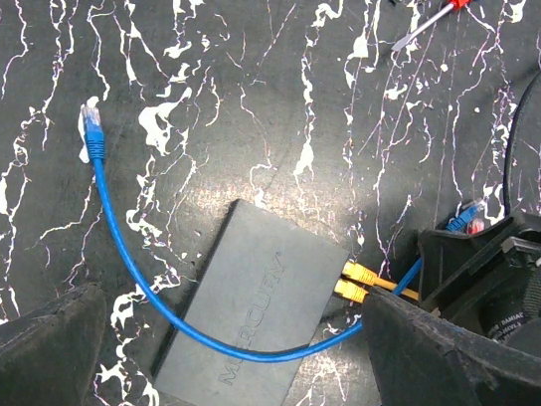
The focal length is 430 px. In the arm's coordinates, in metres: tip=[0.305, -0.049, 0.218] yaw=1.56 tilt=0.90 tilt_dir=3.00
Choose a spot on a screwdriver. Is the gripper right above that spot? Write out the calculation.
Screwdriver: at (400, 45)
Where the gripper would land: (194, 267)
Gap right in the image ~ 0.170 m
Gap up in the image ~ 0.188 m
Image right, in the arm's axes = (cos(yaw), sin(yaw)) = (cos(1.56), sin(1.56)) = (0.011, 1.000)
Image up, in the arm's axes = (-sin(yaw), cos(yaw)) = (-1.000, 0.011)
Move = gap right * image right + gap up * image up = 0.170 * (0.011, 1.000) + 0.188 * (-1.000, 0.011) = (-0.186, 0.172) m
Goal = tip + move = (0.305, -0.049) + (-0.186, 0.172) = (0.119, 0.123) m
Length of the move = sqrt((-0.186)**2 + 0.172**2) = 0.253 m
Lined up (within 0.02 m)? 0.253 >= 0.02, so no
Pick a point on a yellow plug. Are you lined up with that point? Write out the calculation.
Yellow plug: at (350, 291)
Where the gripper would land: (194, 267)
Gap right in the image ~ 0.126 m
Gap up in the image ~ -0.019 m
Image right, in the arm's axes = (cos(yaw), sin(yaw)) = (cos(1.56), sin(1.56)) = (0.011, 1.000)
Image up, in the arm's axes = (-sin(yaw), cos(yaw)) = (-1.000, 0.011)
Move = gap right * image right + gap up * image up = 0.126 * (0.011, 1.000) + (-0.019) * (-1.000, 0.011) = (0.020, 0.126) m
Goal = tip + move = (0.305, -0.049) + (0.020, 0.126) = (0.325, 0.077) m
Length of the move = sqrt(0.020**2 + 0.126**2) = 0.128 m
Lined up (within 0.02 m)? 0.128 >= 0.02, so no
